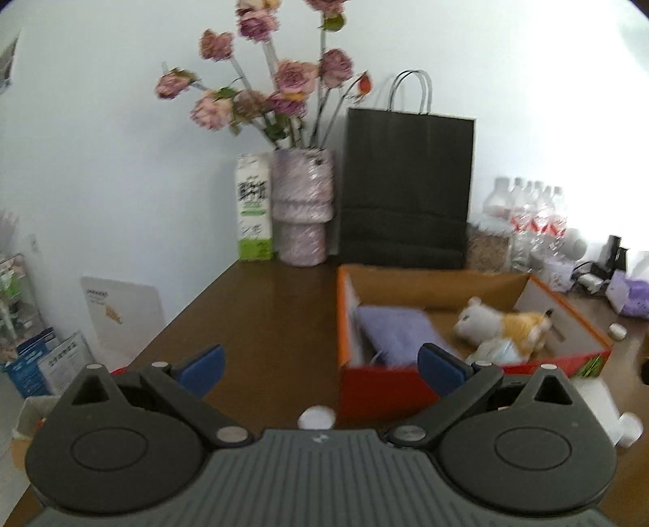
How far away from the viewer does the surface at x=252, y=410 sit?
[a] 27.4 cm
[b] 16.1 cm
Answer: a
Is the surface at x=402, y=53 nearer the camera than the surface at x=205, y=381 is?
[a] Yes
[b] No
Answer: b
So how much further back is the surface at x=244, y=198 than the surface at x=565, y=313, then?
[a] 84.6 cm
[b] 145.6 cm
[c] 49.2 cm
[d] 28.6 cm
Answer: d
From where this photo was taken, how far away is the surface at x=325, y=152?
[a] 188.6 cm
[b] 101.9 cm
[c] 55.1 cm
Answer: c
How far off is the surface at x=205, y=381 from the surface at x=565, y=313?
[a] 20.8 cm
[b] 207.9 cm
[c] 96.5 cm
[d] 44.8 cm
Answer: d
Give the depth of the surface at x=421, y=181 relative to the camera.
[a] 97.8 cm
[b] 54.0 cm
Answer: b
